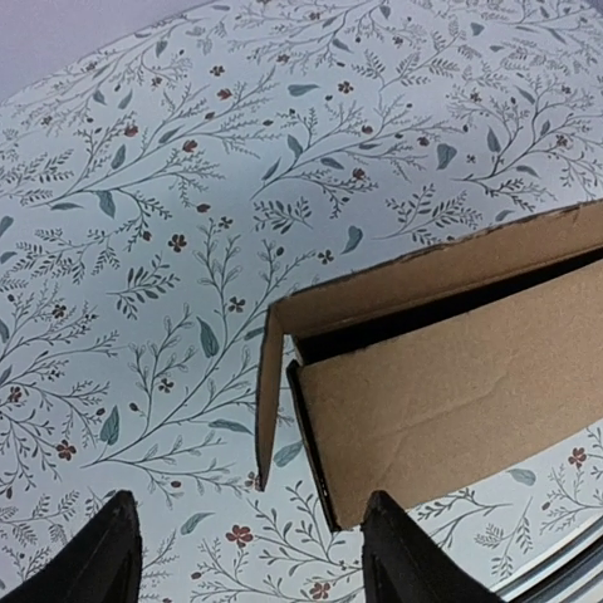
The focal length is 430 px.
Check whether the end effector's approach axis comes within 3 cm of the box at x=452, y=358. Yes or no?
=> no
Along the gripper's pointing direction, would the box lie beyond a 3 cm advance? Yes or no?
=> yes
